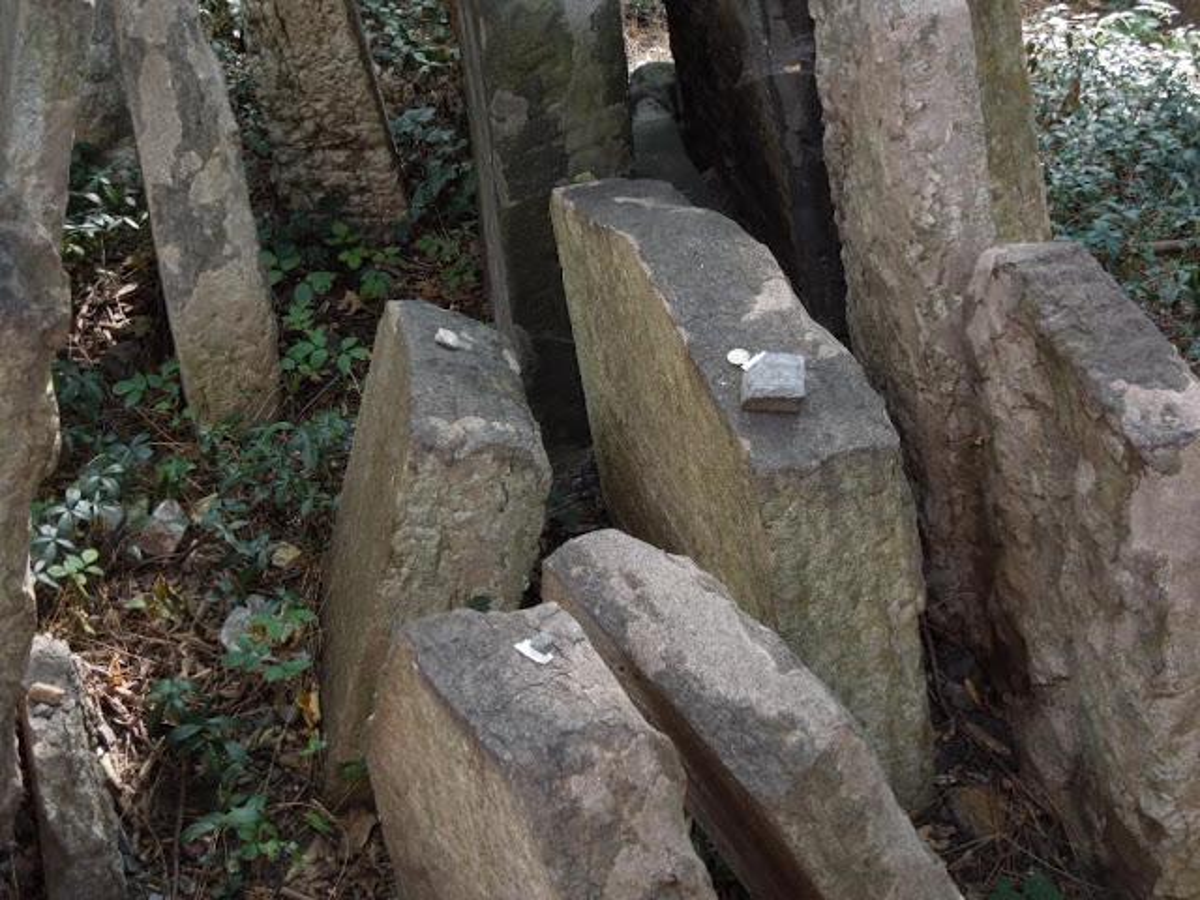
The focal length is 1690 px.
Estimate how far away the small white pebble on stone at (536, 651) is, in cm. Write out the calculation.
Edges: (516, 642), (550, 663)
Physical size ≈ 5.8 cm
Size in the image = √((550 − 516)² + (663 − 642)²) = 40 px
Distance from the camera = focal length × physical size / size in the image = 1690 × 5.8 / 40 = 245.1 cm
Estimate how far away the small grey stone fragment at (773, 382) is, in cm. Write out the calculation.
Edges: (740, 382), (807, 382)
Physical size ≈ 11.7 cm
Size in the image = 807 − 740 = 67 px
Distance from the camera = focal length × physical size / size in the image = 1690 × 11.7 / 67 = 295.1 cm
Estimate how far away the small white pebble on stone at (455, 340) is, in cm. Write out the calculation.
Edges: (434, 333), (471, 348)
Physical size ≈ 7.7 cm
Size in the image = √((471 − 434)² + (348 − 333)²) = 40 px
Distance from the camera = focal length × physical size / size in the image = 1690 × 7.7 / 40 = 325.3 cm
